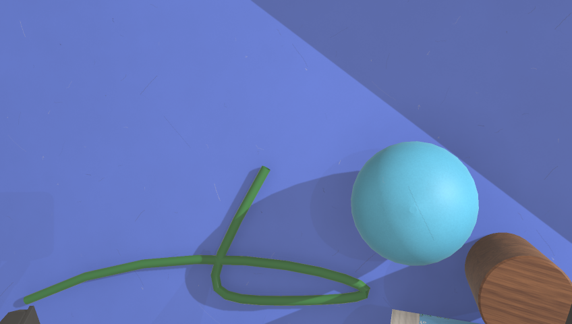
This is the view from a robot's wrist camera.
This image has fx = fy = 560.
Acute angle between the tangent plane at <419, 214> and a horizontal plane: 9 deg
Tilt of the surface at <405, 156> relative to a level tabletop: 50 deg
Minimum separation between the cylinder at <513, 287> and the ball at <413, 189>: 0.010 m
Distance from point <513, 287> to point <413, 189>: 0.063 m
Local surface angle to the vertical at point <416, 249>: 53 deg
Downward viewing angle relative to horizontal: 77 deg
